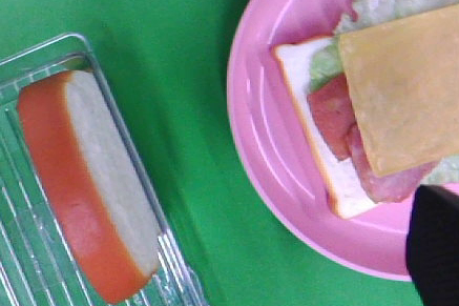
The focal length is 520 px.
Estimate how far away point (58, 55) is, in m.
0.325
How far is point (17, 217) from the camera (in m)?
0.328
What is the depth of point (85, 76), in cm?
25.9
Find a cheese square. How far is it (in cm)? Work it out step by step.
Position in the image: (429, 75)
Endpoints: (413, 16), (450, 154)
Span in the image = √((450 - 413)² + (154 - 16)²) = 143 px
Actual span ≈ 8.0 cm
Depth = focal length × actual span / span in the image = 520 × 8.0 / 143 = 29.1 cm
